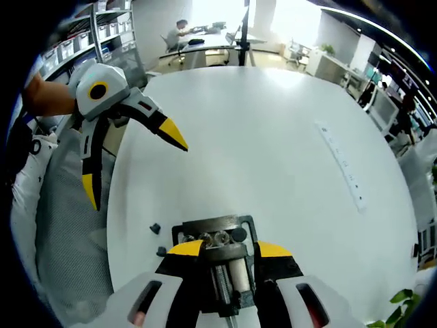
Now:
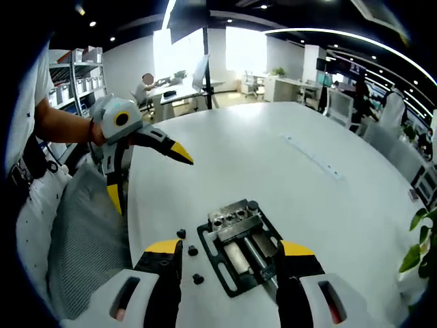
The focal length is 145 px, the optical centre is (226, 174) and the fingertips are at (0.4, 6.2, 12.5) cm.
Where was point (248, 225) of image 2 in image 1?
[226, 254]
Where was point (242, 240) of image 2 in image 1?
[214, 267]
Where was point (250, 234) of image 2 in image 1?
[226, 263]
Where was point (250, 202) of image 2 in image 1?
[236, 230]
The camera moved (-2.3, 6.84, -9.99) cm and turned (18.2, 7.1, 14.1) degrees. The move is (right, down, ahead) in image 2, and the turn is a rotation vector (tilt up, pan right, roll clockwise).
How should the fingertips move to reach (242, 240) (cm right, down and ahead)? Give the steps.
Match in image 1: (214, 267)
Lens distortion: too large to triangulate
Estimated depth ≈ 22.1 cm
Right of the camera ≈ 2.7 cm
Down from the camera ≈ 10.9 cm
Offset = (right, down, depth) - fingertips = (2.7, 10.9, 22.1) - (0.4, 6.2, 12.5) = (2.3, 4.7, 9.6) cm
Would the fingertips close on that exact spot? no
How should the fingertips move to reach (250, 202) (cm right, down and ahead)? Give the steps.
Match in image 1: (236, 230)
Lens distortion: small
Without the rotation = (236, 230) rotated by (-18.2, -7.1, -14.1) degrees = (241, 289)
Disparity in y = 289 - 202 = 87 px
Pixels from centre = 289 - 174 = 115 px
Depth = (focal length × move down - pixels from centre × move ahead) / disparity = (145 × 6.84 - 115 × (-9.99)) / 87 = (991.8 - (-1148.85)) / 87 = 2140.65 / 87 = 24.6 cm
Right of the camera ≈ 4.2 cm
Down from the camera ≈ 4.9 cm
Offset = (right, down, depth) - fingertips = (4.2, 4.9, 24.6) - (0.4, 6.2, 12.5) = (3.8, -1.3, 12.1) cm
Would the fingertips close on that exact spot? no
